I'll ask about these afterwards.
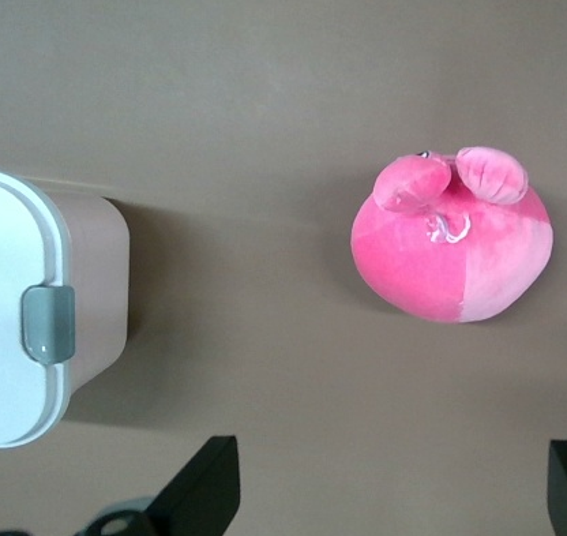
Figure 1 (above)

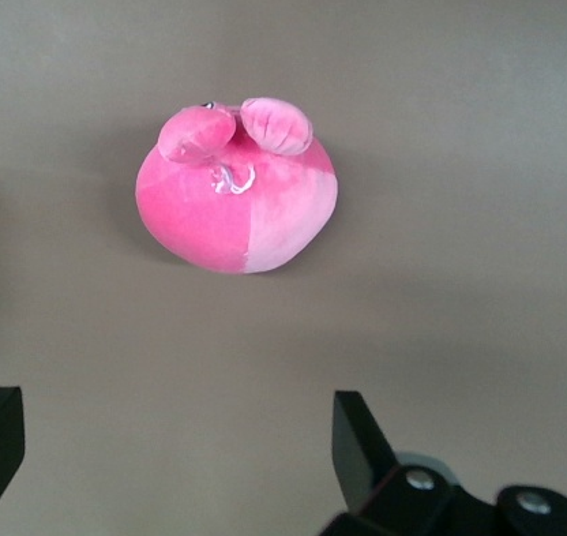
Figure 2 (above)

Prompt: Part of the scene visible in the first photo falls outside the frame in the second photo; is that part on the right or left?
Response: left

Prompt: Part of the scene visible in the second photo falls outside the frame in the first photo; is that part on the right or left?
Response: right

